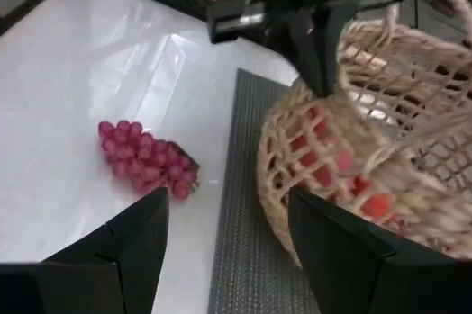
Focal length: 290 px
L/R of the basket @ <385, 147> w.r.t. gripper	Right
fingers to the basket @ <385, 147> forward along the tool axis	10.9 cm
